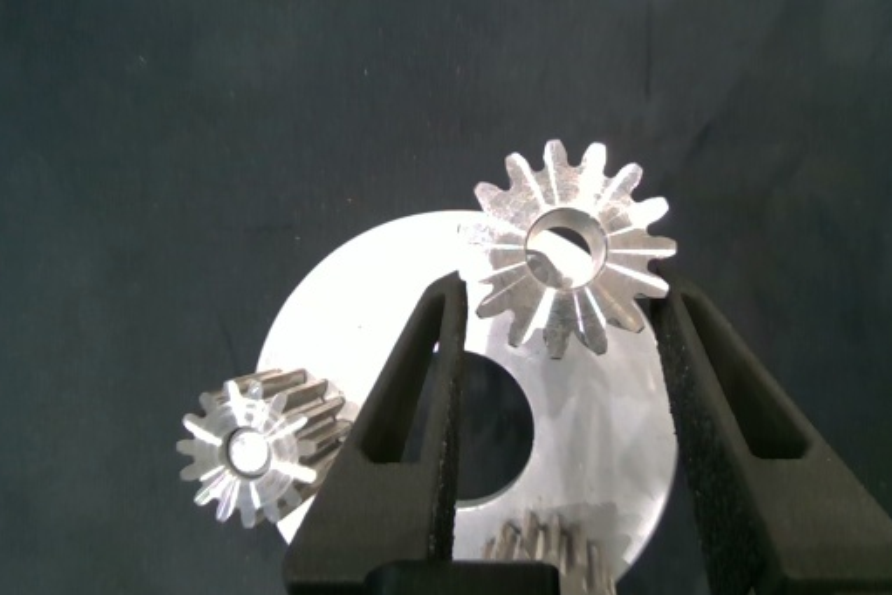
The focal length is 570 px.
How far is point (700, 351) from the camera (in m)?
0.10
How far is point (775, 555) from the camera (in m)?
0.07
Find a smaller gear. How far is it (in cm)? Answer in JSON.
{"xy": [271, 430], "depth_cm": 16.2}
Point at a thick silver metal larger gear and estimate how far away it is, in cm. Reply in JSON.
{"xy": [561, 302], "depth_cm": 10.5}
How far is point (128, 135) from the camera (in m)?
0.20
